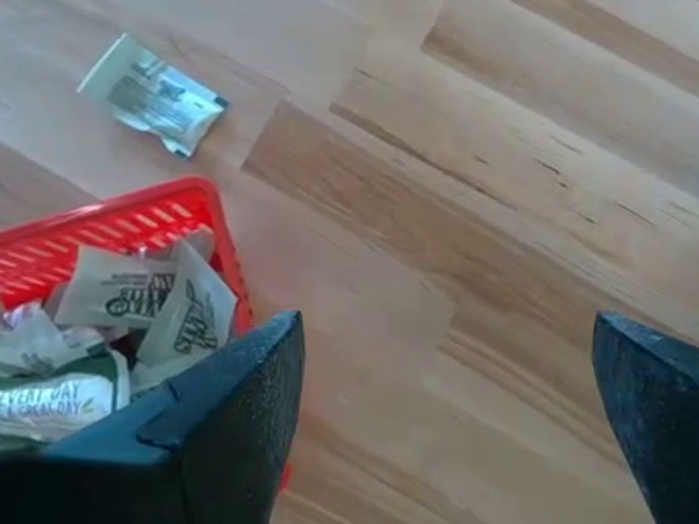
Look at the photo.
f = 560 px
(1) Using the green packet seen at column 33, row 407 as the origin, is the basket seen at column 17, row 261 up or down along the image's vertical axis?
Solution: up
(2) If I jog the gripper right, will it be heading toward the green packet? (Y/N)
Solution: N
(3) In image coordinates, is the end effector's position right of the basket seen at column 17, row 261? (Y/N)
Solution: Y
